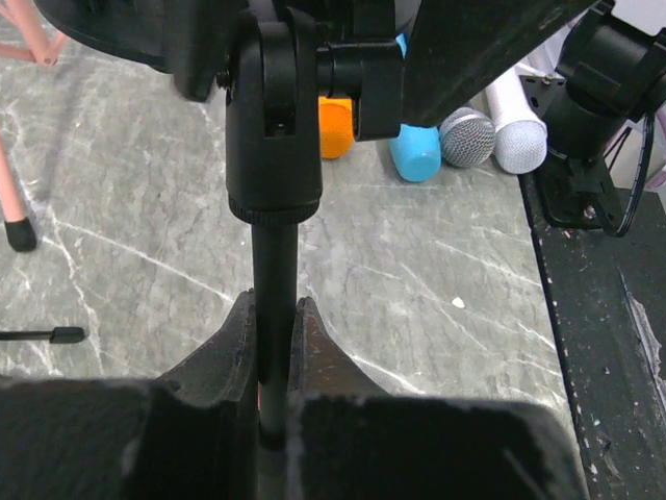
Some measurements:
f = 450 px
1. What's the z-distance of the spot at pixel (92, 261) from the camera? Round it. Say it as you would aloud.
fourteen inches
2. What's the z-distance of the spot at pixel (432, 145) from the camera? Round it. Say it as you would aloud.
sixteen inches
3. What's the z-distance of the spot at pixel (157, 299) from the camera? Round it. Say it as you would aloud.
thirteen inches
4. What's the z-distance of the spot at pixel (622, 376) from the camera? Round it. Say it as you would aloud.
fourteen inches
5. What's the z-distance of the spot at pixel (613, 51) from the camera? Round it. Say it as you would aloud.
fourteen inches
